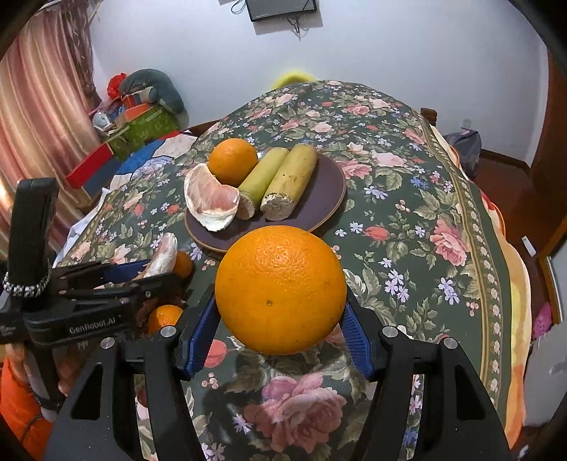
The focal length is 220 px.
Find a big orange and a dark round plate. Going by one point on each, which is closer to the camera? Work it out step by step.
Big orange: at (280, 285), depth ≈ 8.8 cm
Dark round plate: at (323, 194), depth ≈ 23.5 cm
Comparison: 8.8 < 23.5
Closer to the camera: big orange
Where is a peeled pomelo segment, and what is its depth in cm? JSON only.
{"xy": [211, 200], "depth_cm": 22.6}
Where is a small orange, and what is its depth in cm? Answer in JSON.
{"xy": [164, 316], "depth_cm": 14.5}
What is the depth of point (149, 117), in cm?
123.5
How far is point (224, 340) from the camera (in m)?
0.151
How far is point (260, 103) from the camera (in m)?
0.552
